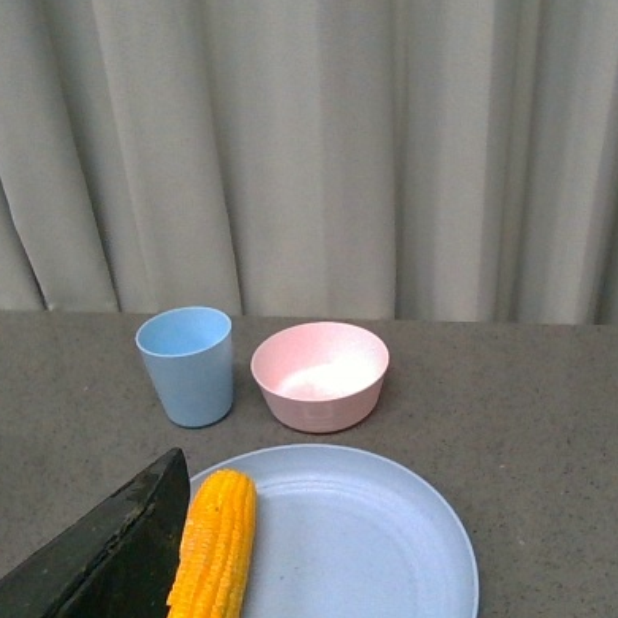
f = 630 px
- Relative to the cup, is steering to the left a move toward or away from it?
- Toward.
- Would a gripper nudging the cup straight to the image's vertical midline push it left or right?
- Right.
